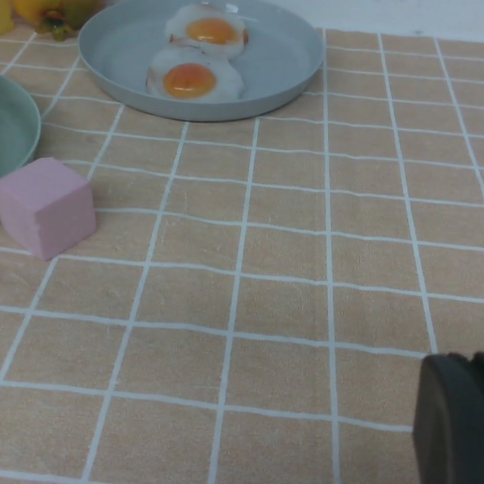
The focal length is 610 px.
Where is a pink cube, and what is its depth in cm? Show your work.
Location: (44, 195)
Edge pixels: (25, 166), (68, 248)
Size in pixels = √((68 - 25)² + (248 - 166)²) = 93 px
True size ≈ 4.7 cm
Distance from the camera = focal length · true size / size in pixels = 610 · 4.7 / 93 = 30.8 cm
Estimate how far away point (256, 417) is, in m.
0.256
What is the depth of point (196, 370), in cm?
27.2
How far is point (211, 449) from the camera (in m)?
0.245
